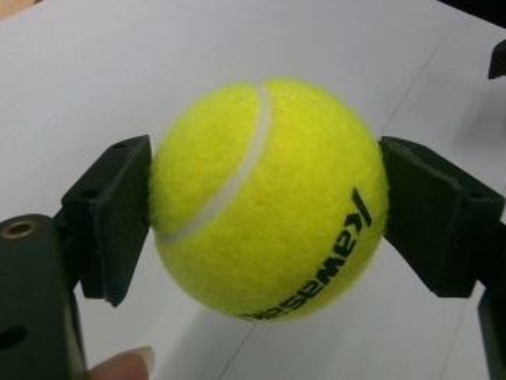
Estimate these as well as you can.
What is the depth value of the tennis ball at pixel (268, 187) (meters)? Looks like 0.077 m.
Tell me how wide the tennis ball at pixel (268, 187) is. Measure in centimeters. Around 6.5 cm across.
